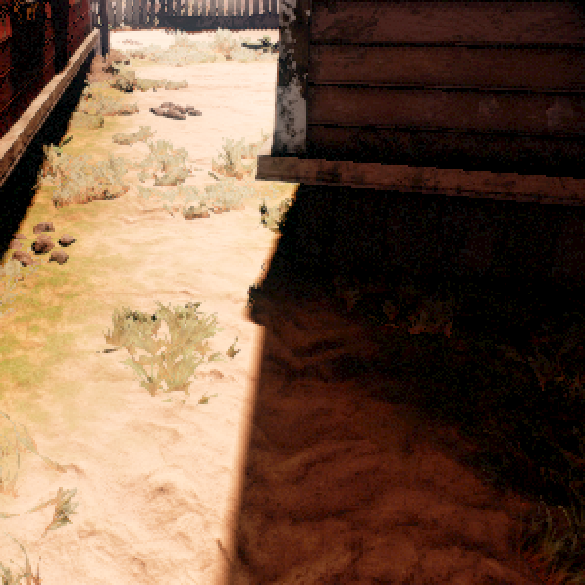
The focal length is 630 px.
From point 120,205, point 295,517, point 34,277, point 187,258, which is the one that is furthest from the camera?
point 120,205

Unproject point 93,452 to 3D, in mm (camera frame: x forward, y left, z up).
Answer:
(2464, 784, -609)

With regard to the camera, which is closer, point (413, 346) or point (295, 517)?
point (295, 517)

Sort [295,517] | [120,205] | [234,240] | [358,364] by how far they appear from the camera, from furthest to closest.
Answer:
[120,205]
[234,240]
[358,364]
[295,517]

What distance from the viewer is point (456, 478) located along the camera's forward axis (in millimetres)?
2571

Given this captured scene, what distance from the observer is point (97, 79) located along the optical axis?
8887 mm

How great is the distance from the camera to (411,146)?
3.37 metres

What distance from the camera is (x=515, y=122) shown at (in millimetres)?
3250

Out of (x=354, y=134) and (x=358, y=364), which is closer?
(x=358, y=364)

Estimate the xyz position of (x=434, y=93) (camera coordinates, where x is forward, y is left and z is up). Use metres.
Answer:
(3.23, -0.70, 1.02)

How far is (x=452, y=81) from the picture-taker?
10.4 ft

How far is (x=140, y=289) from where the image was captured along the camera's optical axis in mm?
3560

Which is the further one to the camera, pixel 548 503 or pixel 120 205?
pixel 120 205

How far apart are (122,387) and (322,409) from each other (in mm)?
871

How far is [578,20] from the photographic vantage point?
3004 millimetres

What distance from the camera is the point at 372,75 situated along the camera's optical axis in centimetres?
321

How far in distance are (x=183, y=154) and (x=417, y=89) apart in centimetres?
324

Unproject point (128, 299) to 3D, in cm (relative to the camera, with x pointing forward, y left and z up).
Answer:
(347, 93, -3)

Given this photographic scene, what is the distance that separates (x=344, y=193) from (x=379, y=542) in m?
1.95

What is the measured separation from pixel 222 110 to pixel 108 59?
8.45 ft

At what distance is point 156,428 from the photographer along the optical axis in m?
2.60

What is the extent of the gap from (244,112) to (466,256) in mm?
4765

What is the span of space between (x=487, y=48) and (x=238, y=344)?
1.87 meters
